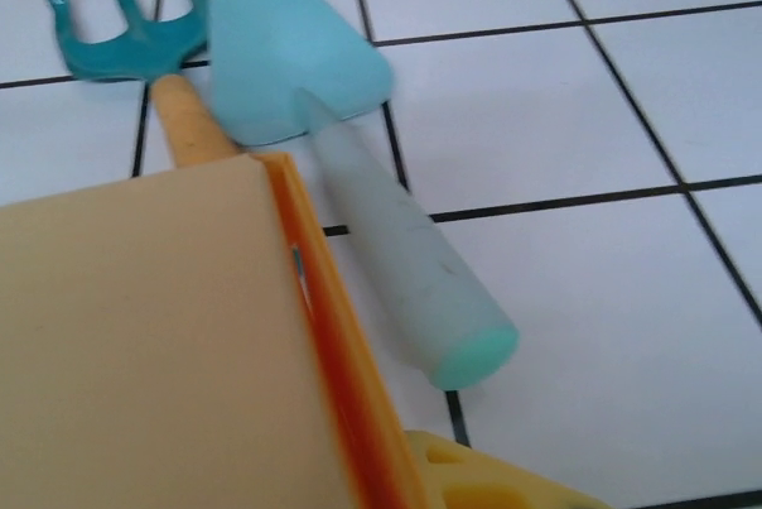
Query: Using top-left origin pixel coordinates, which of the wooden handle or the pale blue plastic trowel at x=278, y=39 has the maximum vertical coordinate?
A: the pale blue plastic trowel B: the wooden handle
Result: B
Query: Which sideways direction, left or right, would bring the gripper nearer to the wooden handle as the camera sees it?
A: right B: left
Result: B
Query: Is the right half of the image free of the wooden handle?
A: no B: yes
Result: B
